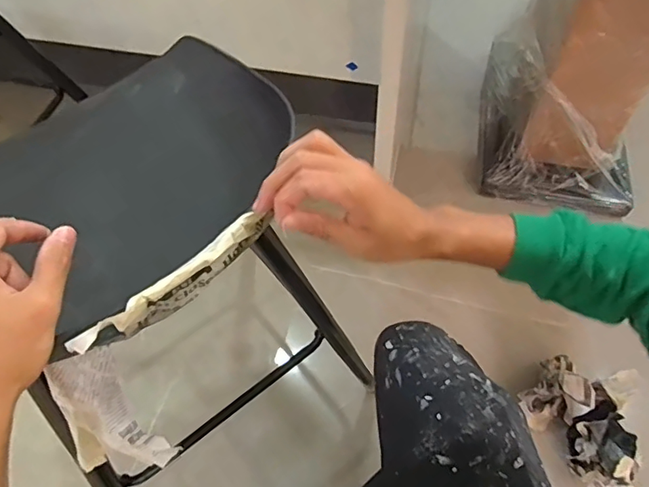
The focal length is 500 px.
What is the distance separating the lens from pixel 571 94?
1084 mm

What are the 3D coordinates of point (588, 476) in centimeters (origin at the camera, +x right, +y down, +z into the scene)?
(48.0, 42.2, 86.6)

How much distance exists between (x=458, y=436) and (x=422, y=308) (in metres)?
0.510

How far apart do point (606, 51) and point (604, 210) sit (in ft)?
1.410

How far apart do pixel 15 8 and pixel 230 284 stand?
814 millimetres

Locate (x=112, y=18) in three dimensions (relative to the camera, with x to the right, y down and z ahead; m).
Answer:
(-0.496, -0.529, 1.223)

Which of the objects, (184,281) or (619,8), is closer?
(184,281)

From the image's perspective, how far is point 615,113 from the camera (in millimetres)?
1100

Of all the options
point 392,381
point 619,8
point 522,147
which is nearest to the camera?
point 392,381

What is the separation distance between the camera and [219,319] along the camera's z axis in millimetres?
1087

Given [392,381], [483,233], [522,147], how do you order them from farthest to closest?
[522,147], [392,381], [483,233]

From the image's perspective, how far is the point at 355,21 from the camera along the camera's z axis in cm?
100.5

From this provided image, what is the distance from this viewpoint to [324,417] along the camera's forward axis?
99.7 centimetres

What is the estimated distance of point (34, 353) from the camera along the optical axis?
0.335m

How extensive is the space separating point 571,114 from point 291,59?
2.130 feet

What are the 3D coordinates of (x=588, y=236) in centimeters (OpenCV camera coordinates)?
(22.9, -0.6, 41.9)

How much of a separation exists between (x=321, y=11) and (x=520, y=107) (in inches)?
21.44

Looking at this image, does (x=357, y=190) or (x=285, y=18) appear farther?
(x=285, y=18)

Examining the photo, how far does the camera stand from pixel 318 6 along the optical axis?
42.04 inches

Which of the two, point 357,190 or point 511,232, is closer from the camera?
point 357,190

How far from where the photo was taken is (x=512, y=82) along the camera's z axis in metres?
1.291

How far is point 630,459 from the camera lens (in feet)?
2.786

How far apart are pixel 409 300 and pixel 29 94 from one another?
1254 mm
